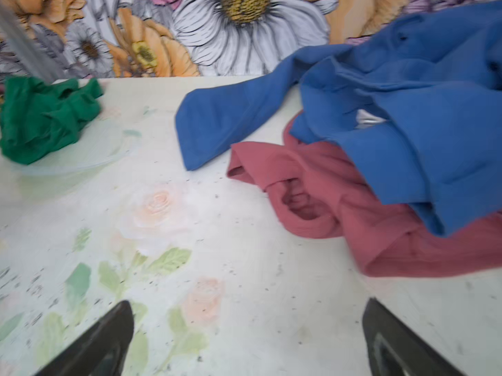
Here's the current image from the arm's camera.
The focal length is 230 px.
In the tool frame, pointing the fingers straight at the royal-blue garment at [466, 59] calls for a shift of 25.0 cm right and 8.3 cm up.
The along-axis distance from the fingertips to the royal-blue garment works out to 22.7 cm.
